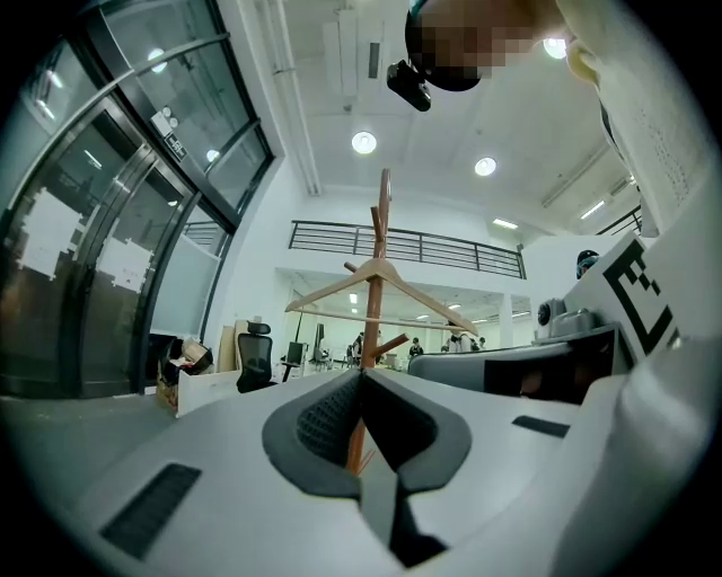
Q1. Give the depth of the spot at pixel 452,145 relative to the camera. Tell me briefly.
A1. Approximately 2.96 meters.

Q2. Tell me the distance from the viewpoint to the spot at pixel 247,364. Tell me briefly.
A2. Depth: 1.65 meters.

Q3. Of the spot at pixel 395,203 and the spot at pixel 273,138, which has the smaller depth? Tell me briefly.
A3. The spot at pixel 273,138 sits closer.

